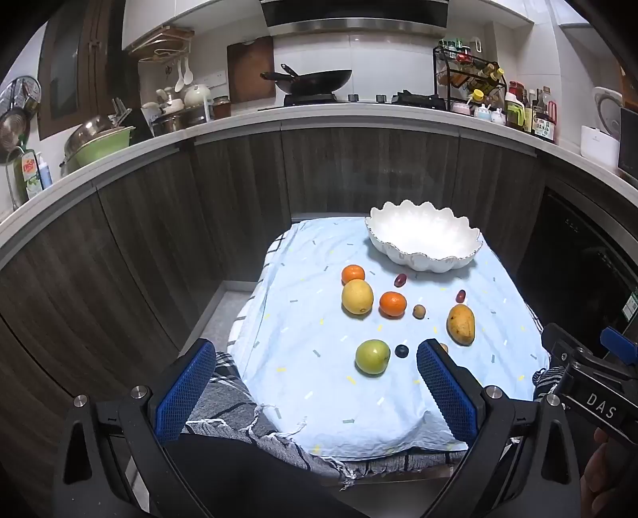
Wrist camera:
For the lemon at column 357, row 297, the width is 2 inches.
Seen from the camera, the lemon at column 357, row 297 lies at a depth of 15 inches.
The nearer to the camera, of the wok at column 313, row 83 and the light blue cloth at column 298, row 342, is the light blue cloth.
